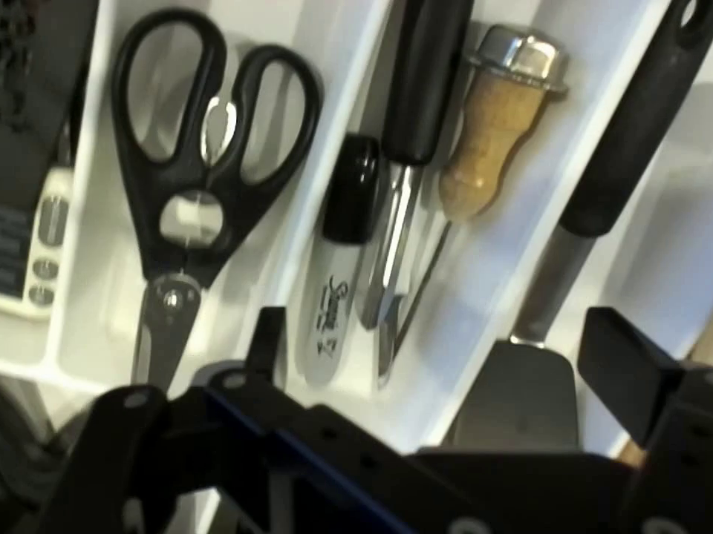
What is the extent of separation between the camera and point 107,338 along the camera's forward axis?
26.9cm

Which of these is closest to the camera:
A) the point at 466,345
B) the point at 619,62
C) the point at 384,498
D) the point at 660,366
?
the point at 384,498

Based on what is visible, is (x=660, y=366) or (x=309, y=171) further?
(x=309, y=171)

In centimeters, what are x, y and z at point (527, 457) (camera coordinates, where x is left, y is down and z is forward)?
(-3.0, 3.3, 9.7)

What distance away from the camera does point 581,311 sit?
0.289 metres

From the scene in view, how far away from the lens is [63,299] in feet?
0.813

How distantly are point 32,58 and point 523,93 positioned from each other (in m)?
0.204

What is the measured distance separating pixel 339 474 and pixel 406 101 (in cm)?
17.4

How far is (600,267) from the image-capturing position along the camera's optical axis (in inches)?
11.08

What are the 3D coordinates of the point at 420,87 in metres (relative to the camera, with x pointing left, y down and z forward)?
(-0.025, -0.072, 0.220)

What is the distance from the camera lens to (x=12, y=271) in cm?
25.8

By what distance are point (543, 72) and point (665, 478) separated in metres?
0.162

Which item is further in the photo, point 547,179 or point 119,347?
point 119,347

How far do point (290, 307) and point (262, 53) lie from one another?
0.401 ft

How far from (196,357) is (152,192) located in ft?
0.327

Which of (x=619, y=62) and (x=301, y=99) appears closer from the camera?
(x=619, y=62)

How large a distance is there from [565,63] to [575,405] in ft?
0.571

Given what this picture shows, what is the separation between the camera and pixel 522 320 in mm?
283

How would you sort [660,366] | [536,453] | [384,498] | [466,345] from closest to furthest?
[384,498] < [536,453] < [660,366] < [466,345]

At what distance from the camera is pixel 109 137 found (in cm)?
22.4

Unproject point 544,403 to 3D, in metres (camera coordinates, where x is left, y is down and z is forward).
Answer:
(-0.097, 0.071, 0.289)

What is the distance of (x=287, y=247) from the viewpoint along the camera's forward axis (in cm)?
25.6

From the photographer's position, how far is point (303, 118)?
0.246 meters
